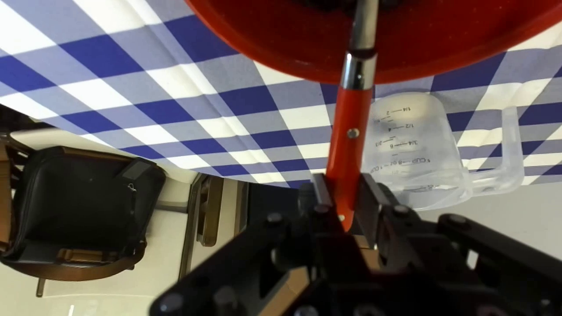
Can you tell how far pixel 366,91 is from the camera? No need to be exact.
0.14 m
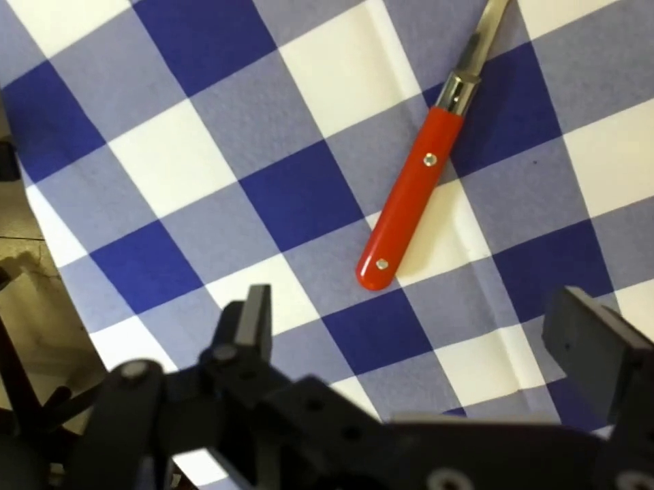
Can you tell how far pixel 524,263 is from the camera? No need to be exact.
0.24 m
